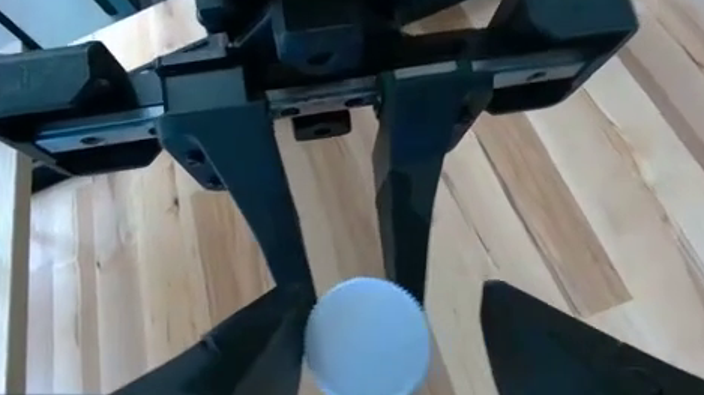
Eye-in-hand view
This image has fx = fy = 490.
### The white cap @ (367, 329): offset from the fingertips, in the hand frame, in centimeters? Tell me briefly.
The white cap @ (367, 329) is 0.8 cm left, 0.1 cm down and 0.9 cm back.

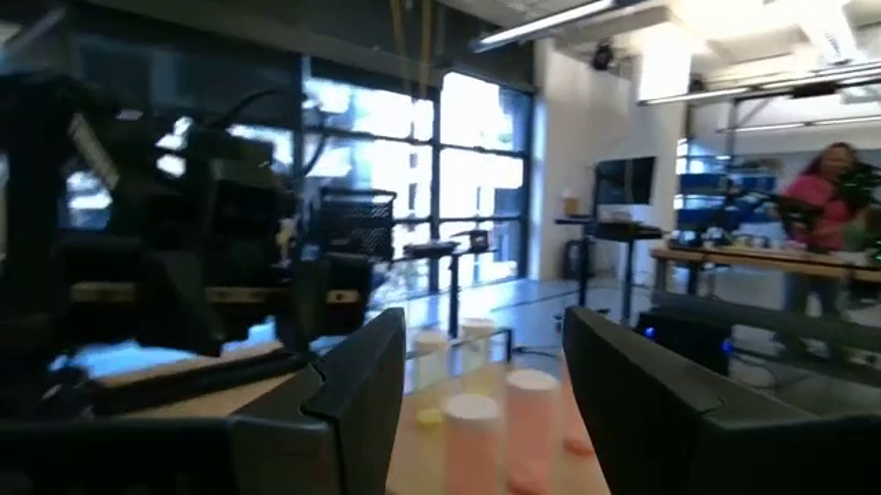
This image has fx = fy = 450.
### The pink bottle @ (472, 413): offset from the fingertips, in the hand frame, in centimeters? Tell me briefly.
The pink bottle @ (472, 413) is 0.0 cm left, 8.5 cm down and 6.6 cm forward.

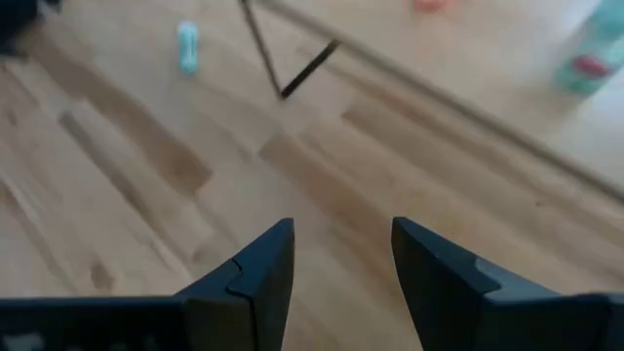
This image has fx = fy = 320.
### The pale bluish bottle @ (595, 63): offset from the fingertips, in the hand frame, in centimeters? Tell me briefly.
The pale bluish bottle @ (595, 63) is 12.5 cm right, 5.3 cm up and 6.8 cm forward.

